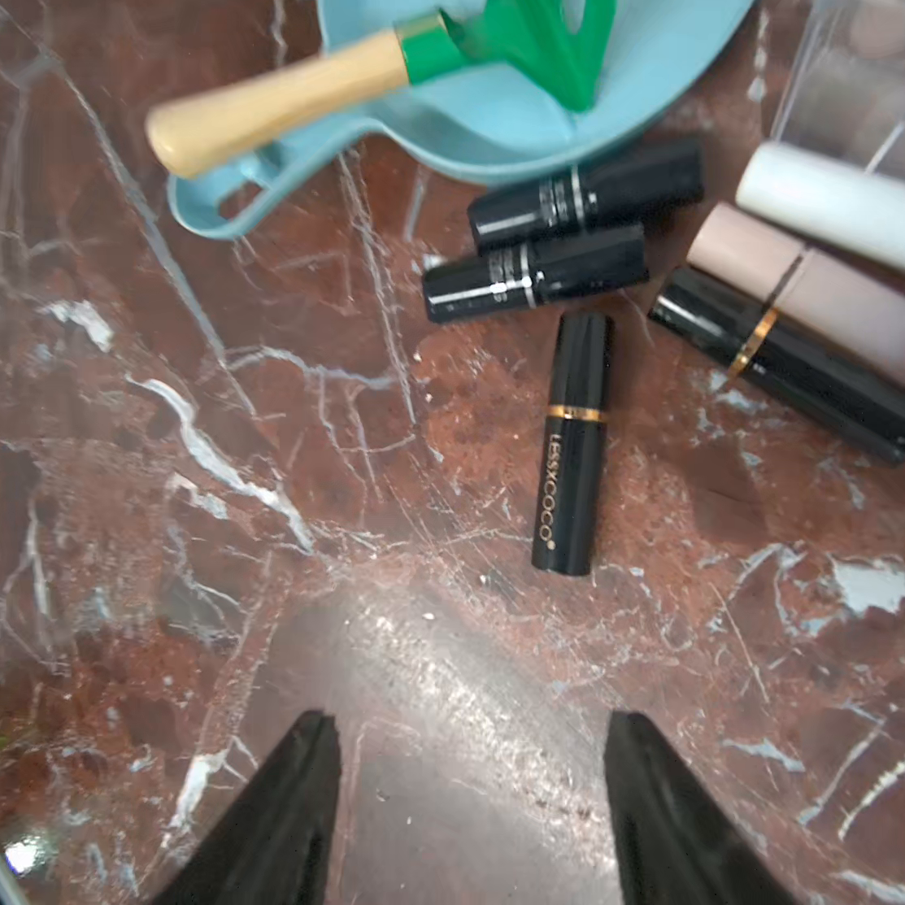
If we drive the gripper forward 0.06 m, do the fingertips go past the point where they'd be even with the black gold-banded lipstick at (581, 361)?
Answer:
no
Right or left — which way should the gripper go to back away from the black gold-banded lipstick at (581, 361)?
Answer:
left
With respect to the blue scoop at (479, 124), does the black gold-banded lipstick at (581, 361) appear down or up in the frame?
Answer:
down
